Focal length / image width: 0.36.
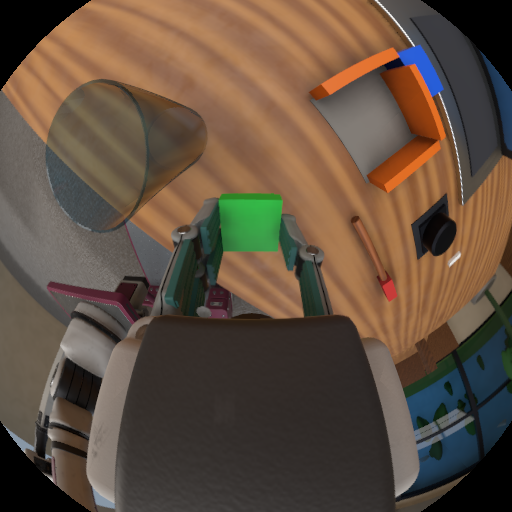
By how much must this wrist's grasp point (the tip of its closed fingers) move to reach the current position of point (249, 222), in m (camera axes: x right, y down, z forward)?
(-0.001, -0.009, 0.000)

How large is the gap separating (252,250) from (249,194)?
44mm

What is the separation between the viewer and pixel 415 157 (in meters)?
0.128

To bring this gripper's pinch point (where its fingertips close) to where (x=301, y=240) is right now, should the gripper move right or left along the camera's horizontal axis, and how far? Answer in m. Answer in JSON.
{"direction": "right", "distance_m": 0.032}

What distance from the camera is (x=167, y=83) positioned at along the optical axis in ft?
0.374

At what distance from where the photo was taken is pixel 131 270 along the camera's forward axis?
49.95 inches

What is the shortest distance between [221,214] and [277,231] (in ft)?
0.142

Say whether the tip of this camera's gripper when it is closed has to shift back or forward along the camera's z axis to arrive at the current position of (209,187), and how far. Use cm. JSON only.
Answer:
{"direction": "forward", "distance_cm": 6.2}

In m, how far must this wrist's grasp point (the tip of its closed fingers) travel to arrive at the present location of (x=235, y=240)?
0.015

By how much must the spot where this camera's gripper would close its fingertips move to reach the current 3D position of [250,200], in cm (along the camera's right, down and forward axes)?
(0.0, -2.2, -1.0)

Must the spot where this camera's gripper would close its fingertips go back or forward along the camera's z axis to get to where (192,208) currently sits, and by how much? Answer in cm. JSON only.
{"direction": "forward", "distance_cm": 7.7}

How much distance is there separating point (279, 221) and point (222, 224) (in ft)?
0.137

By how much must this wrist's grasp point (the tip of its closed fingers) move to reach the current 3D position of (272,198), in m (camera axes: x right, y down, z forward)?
(0.016, -0.025, -0.008)

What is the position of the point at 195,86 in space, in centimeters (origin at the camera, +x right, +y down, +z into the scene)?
(-6.1, -17.1, 12.2)

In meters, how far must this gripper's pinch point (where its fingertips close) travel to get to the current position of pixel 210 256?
0.034

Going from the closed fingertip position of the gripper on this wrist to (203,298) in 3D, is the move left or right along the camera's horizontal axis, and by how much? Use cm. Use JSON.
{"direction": "left", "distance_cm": 2.7}

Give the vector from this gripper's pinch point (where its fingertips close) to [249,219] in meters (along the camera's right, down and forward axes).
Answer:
(-0.001, -0.011, -0.002)

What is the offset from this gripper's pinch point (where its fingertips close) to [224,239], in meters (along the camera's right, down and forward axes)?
(-0.020, 0.003, 0.008)

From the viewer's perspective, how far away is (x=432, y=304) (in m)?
0.397

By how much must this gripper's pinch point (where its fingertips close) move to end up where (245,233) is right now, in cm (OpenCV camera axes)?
(-0.4, -0.1, 0.6)
